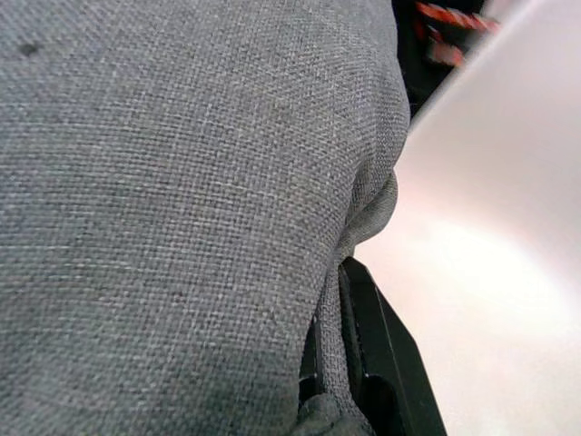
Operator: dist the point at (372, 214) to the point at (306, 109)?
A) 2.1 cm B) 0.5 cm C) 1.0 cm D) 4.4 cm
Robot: D
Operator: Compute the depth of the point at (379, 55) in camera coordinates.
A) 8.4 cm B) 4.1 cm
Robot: A
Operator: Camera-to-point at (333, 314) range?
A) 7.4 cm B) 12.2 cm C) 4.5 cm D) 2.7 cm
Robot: A
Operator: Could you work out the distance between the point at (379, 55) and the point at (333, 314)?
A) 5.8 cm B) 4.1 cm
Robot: A
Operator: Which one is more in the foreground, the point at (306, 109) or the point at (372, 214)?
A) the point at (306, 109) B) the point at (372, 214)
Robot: A
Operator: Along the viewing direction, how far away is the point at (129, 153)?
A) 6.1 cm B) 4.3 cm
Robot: A
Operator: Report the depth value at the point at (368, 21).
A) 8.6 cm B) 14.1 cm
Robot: A
